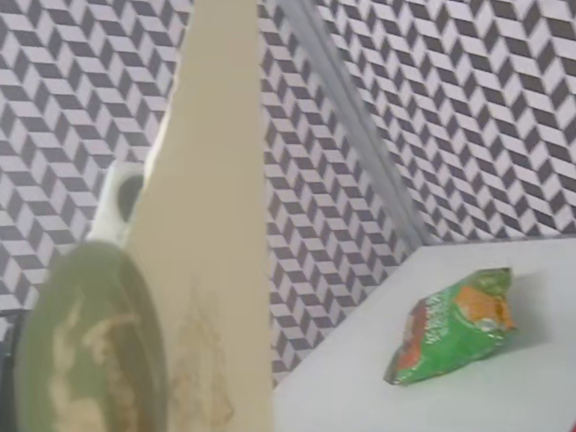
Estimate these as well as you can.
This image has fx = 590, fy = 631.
Q: Between point column 539, row 307 and point column 282, row 215, which is further from where the shot was taken?
A: point column 282, row 215
Q: distance between point column 66, row 50 and point column 308, row 247?
A: 0.404 m
Q: depth of point column 556, row 155
A: 0.717 m
Q: For this photo, is point column 66, row 50 or point column 350, row 30 closer to the camera?
A: point column 66, row 50
Q: For the log: distance between point column 293, row 387 and point column 282, row 215?
A: 0.224 m
Q: What depth does the camera see point column 293, row 387 at?
A: 0.754 m
